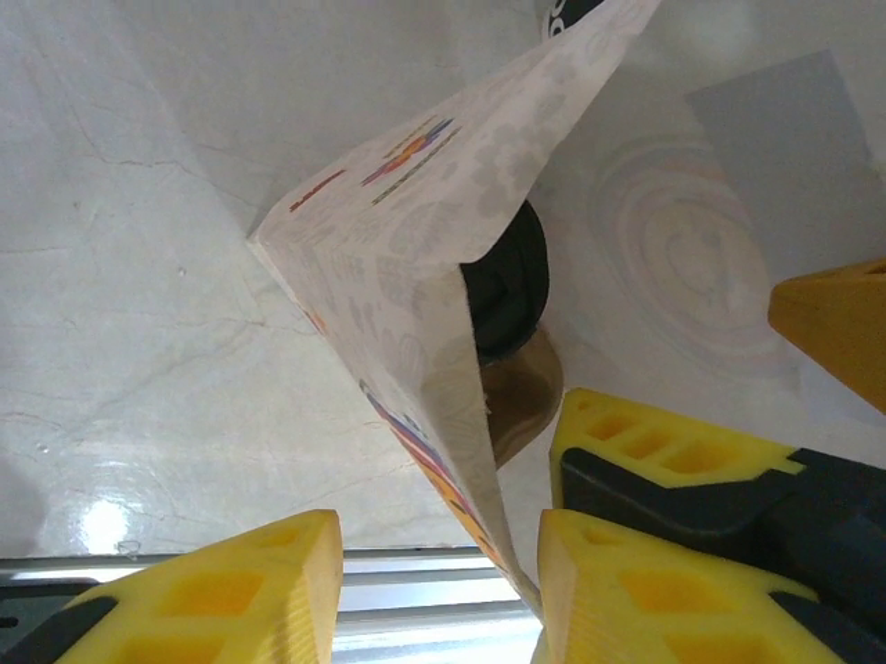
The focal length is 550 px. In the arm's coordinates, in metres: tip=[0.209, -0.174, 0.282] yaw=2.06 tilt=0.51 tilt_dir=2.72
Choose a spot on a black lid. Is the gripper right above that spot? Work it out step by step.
Black lid: pixel (505, 291)
Spot straight below the gripper: (260, 335)
Offset right in the picture ≈ 0.085 m
Offset up in the picture ≈ 0.033 m
Picture right, in the arm's axes = (cos(yaw), sin(yaw)) = (cos(2.06), sin(2.06)) = (-0.470, 0.883)
Picture up, in the arm's axes = (-sin(yaw), cos(yaw)) = (-0.883, -0.470)
Move = offset right * picture right + offset up * picture up = 0.085 * (-0.470, 0.883) + 0.033 * (-0.883, -0.470) = (-0.069, 0.060) m
New position = tip + move = (0.209, -0.174) + (-0.069, 0.060) = (0.140, -0.114) m
Length of the move = sqrt((-0.069)^2 + 0.060^2) = 0.091 m
Lined up (within 0.02 m)? 0.091 >= 0.02, so no
